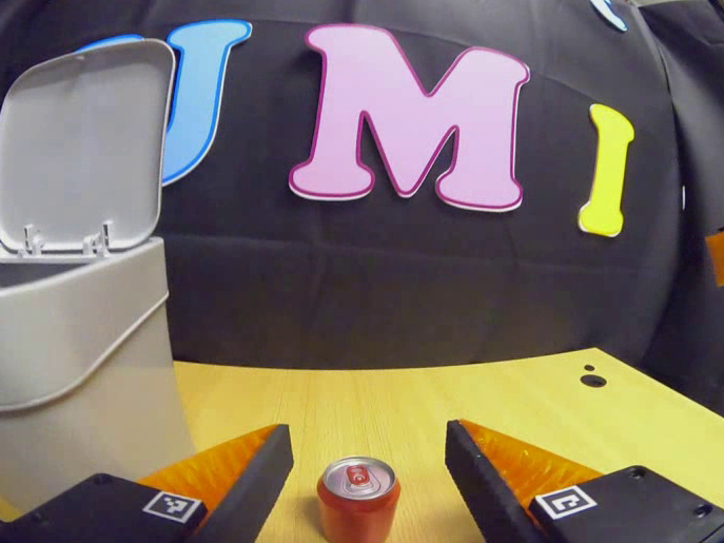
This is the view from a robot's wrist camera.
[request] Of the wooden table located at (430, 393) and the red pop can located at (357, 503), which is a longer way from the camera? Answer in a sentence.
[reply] In this photo, of the wooden table located at (430, 393) and the red pop can located at (357, 503), the more distant one is the wooden table.
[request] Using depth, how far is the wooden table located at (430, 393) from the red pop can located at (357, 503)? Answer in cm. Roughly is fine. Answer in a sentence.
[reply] The direct distance between the wooden table located at (430, 393) and the red pop can located at (357, 503) works out to 36 cm.
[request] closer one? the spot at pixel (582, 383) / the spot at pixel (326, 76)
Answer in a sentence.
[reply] In this photo, of the spot at pixel (582, 383) and the spot at pixel (326, 76), the one closer to the camera is the spot at pixel (326, 76).
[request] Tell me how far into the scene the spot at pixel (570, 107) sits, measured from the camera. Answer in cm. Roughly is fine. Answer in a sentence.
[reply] The range from the camera to the spot at pixel (570, 107) is 45 cm.
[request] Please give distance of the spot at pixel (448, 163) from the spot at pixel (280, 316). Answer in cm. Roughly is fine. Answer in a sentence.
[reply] distance from the spot at pixel (448, 163) to the spot at pixel (280, 316) is roughly 37 cm
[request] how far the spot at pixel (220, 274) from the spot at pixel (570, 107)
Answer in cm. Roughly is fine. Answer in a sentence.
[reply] Measured in 3D, the distance from the spot at pixel (220, 274) to the spot at pixel (570, 107) is 68 cm.
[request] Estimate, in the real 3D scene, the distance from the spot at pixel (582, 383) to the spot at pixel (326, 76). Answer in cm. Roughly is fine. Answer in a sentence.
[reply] The spot at pixel (582, 383) and the spot at pixel (326, 76) are 73 cm apart.
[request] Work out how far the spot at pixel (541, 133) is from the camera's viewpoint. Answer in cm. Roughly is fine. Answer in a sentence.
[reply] Relative to the camera, the spot at pixel (541, 133) sits at a depth of 46 cm.
